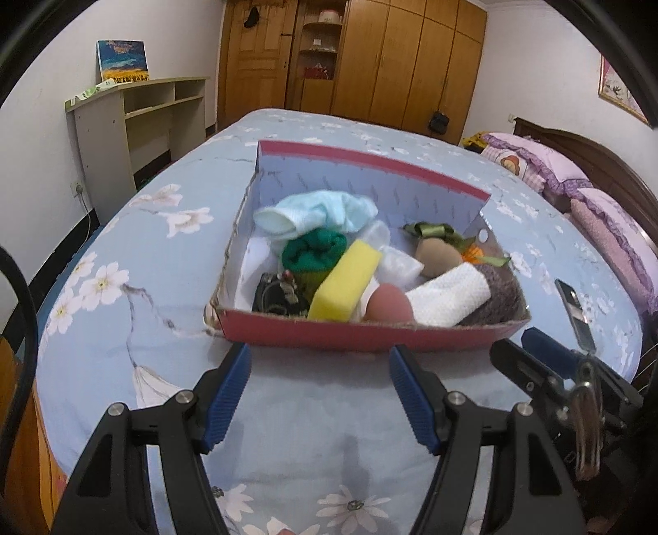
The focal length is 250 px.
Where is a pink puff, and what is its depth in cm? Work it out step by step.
Position in the image: (389, 307)
Edge pixels: (368, 301), (411, 305)
Span in pixels = √((411 - 368)² + (305 - 301)²) = 43 px
Real span ≈ 3.4 cm
Distance = focal length × real span / span in pixels = 250 × 3.4 / 43 = 19.8 cm
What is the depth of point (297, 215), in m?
0.167
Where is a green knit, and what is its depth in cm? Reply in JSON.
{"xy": [314, 249], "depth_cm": 18.2}
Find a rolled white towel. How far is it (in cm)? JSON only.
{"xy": [450, 298], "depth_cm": 19.7}
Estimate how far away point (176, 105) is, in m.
1.422
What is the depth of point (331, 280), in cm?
15.5
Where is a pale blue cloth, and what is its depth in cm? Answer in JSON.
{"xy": [316, 214], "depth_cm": 17.8}
